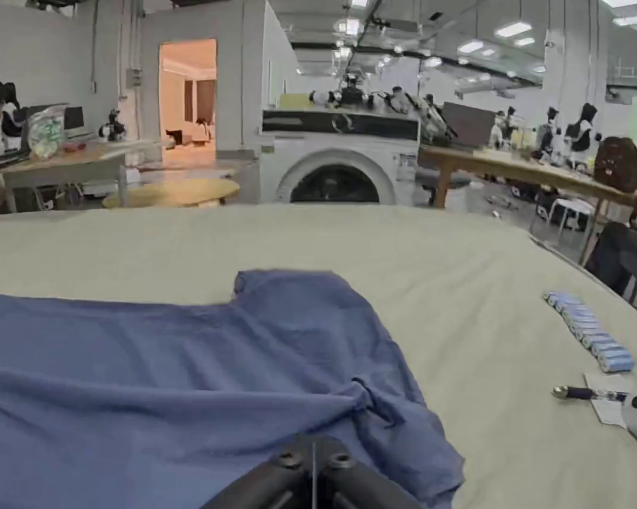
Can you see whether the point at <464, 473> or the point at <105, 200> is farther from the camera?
the point at <105, 200>
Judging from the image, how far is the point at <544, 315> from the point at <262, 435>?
approx. 44.3 cm
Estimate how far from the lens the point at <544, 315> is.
approx. 43.1 cm
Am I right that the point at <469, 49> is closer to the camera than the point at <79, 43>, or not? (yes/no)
no
